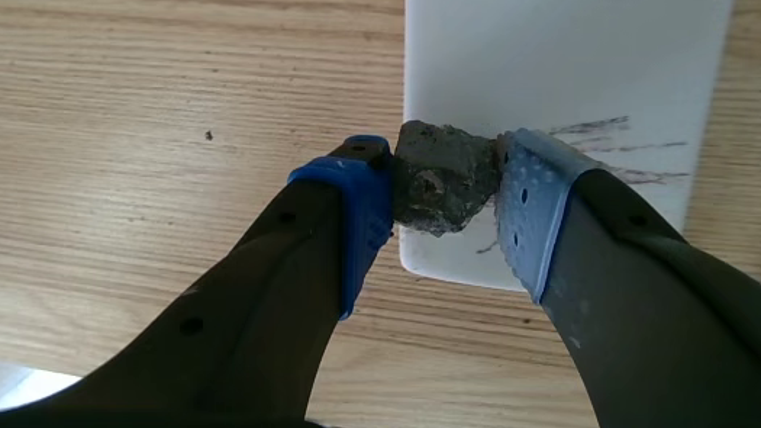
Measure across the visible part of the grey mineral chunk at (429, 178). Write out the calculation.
Real size ~ 2.4 cm
Endpoints: (392, 170), (494, 192)
Apparent size = sqrt((494 - 392)**2 + (192 - 170)**2) = 104 px
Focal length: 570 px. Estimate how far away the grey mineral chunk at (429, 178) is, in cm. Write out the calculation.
Distance from the camera = focal length * real size / apparent size = 570 * 2.4 / 104 = 13.2 cm
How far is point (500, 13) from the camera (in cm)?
11.1
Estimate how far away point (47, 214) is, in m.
0.174
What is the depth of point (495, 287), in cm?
13.6
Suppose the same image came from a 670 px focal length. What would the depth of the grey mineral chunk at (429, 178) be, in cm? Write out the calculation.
Distance from the camera = focal length * real size / apparent size = 670 * 2.4 / 104 = 15.5 cm
